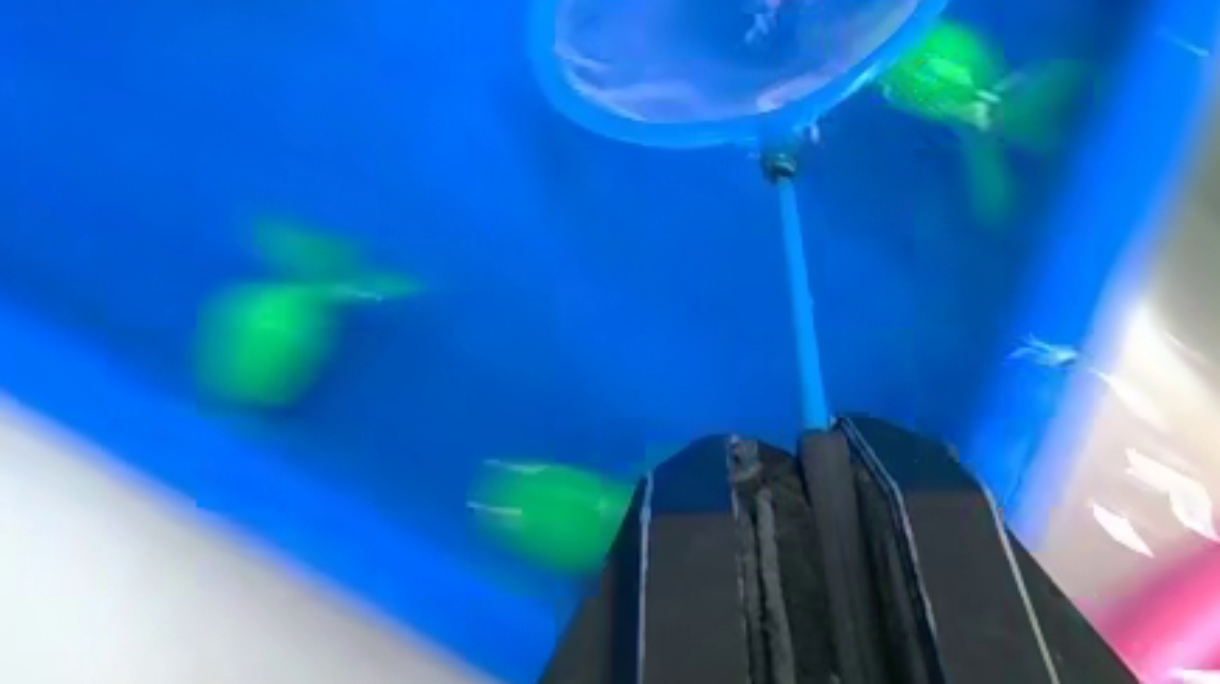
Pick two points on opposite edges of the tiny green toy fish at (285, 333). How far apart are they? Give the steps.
Real size ≈ 3.4 cm
Edge pixels: (238, 401), (348, 246)
Size in pixels = √((348 - 238)² + (401 - 246)²) = 190 px
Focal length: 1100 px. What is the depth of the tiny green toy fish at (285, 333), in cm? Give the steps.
Depth = focal length × real size / size in pixels = 1100 × 3.4 / 190 = 19.7 cm
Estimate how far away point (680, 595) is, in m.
0.07
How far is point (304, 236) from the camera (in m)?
0.20
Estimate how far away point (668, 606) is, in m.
0.06
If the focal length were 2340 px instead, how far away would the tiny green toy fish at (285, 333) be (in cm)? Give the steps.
Depth = focal length × real size / size in pixels = 2340 × 3.4 / 190 = 41.9 cm
